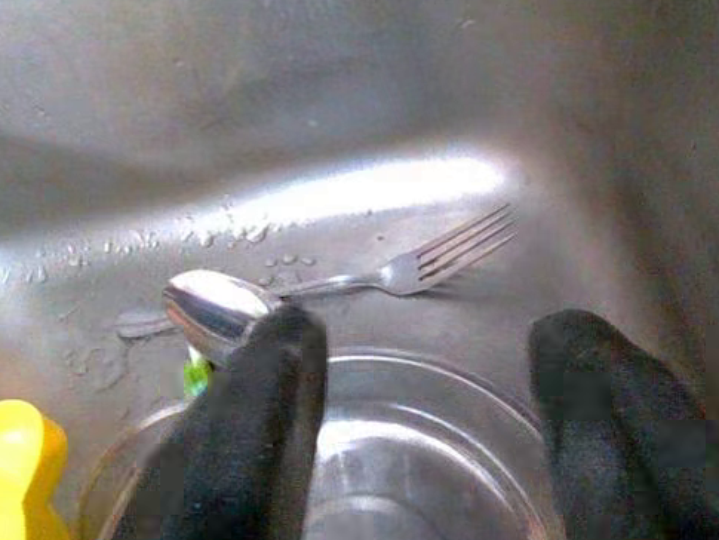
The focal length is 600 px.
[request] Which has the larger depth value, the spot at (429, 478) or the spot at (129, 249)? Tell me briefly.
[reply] The spot at (129, 249) is deeper.
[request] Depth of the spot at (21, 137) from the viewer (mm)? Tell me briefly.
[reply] Estimated at 264 mm.
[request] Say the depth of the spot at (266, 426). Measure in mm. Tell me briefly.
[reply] Depth: 66 mm.
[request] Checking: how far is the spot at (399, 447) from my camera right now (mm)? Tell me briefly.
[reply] Roughly 216 mm.
